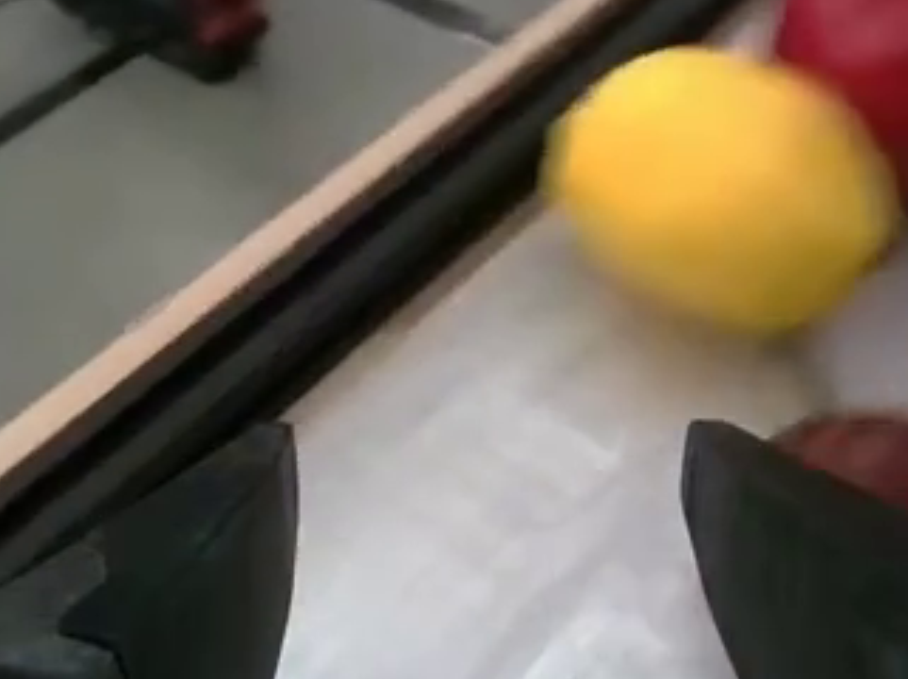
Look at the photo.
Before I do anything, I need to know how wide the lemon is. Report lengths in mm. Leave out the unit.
65
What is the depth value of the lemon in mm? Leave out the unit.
169
